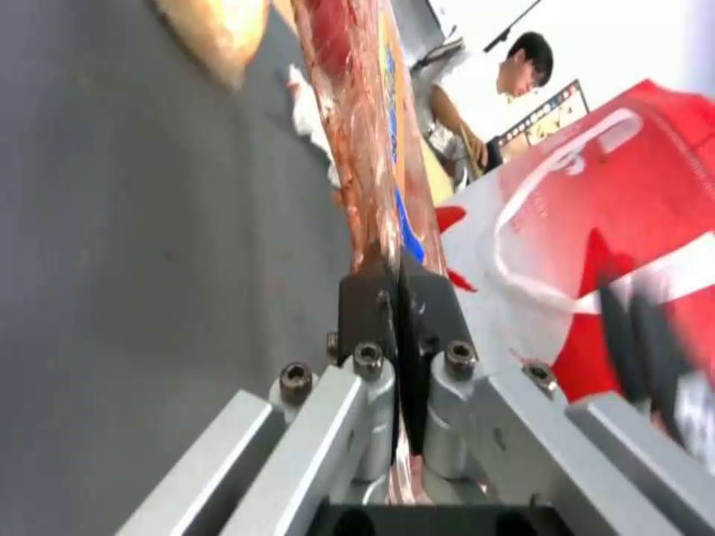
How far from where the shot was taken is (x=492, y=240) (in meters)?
0.36

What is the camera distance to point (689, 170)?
24.5cm

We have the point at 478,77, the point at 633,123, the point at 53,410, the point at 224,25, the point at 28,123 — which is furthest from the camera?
the point at 478,77

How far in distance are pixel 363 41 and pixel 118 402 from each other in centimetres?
13.3

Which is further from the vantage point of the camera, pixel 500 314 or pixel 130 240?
pixel 500 314

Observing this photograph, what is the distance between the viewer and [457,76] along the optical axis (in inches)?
77.01

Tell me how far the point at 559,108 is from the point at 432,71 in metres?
0.82

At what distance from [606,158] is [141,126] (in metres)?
0.34

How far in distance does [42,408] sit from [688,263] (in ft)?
1.14

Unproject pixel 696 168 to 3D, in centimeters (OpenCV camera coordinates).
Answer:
(23.1, -5.1, 24.3)

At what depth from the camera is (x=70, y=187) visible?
0.14m

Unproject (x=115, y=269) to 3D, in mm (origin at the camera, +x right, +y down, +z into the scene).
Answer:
(-99, 0, 147)

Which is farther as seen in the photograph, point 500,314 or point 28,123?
point 500,314

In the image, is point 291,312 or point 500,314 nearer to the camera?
point 291,312

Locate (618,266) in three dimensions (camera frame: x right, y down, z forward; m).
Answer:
(0.198, -0.001, 0.269)

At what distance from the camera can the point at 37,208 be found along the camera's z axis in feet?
0.43

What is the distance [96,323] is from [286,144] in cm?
18.5

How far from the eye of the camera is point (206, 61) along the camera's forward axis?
22.6 centimetres

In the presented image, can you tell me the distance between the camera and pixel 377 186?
133mm

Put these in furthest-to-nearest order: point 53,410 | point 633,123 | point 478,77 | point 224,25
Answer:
point 478,77
point 633,123
point 224,25
point 53,410

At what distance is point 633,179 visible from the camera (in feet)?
0.90

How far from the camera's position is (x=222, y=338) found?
0.585 ft

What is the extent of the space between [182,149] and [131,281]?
0.07m
